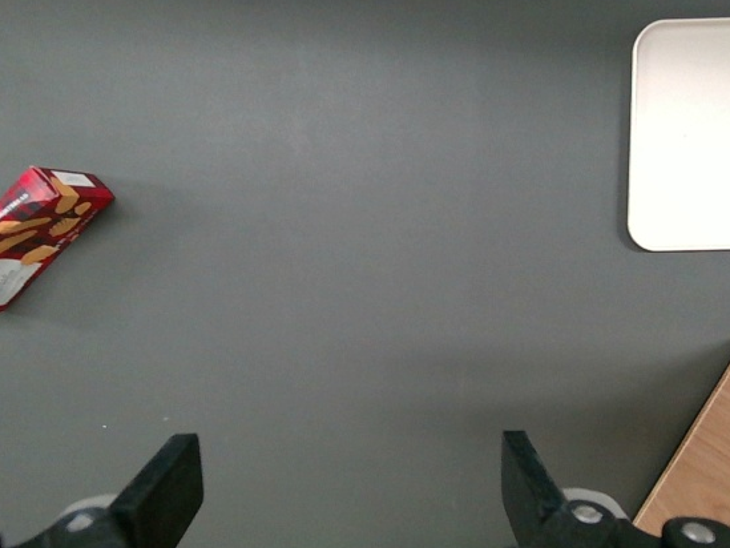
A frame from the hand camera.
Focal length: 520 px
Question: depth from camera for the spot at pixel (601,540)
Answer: Approximately 9.3 cm.

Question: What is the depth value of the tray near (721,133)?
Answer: 58.8 cm or so.

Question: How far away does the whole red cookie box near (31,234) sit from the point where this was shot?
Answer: Roughly 59.3 cm from the viewpoint.

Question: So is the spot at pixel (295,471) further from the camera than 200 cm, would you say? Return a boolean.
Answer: False

